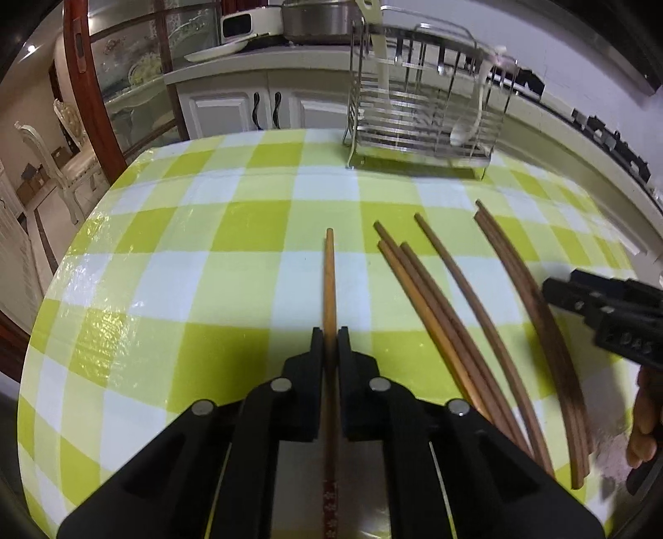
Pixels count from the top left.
Check whether the distance from the camera to pixel (385, 279) exceeds 20 cm. Return a boolean. Answer: false
Give a pixel on the green-and-white checked tablecloth, and its distance along the optical axis in centimeters. Answer: (232, 224), 19 cm
Compute the depth of pixel (405, 217) in camera coordinates. No need to be exact. Answer: ~20 cm
